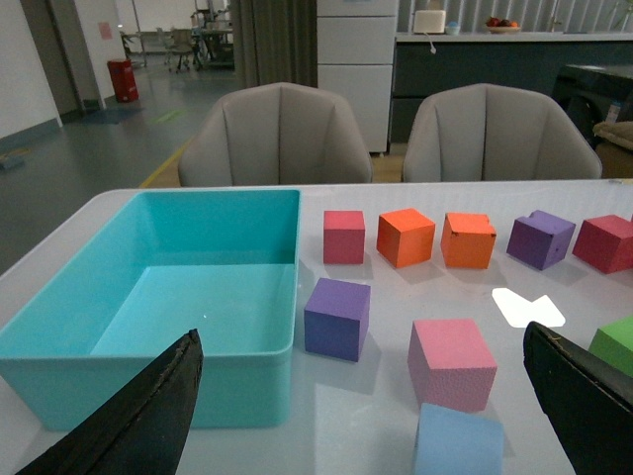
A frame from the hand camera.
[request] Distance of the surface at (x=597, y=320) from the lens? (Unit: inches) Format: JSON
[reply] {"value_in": 18.7}
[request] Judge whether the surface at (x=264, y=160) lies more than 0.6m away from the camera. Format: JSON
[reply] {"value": true}
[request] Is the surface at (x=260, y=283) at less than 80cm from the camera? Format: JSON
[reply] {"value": true}
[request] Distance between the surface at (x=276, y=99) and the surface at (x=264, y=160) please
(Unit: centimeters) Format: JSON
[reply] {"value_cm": 16.0}
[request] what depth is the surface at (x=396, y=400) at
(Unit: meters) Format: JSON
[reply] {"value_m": 0.380}
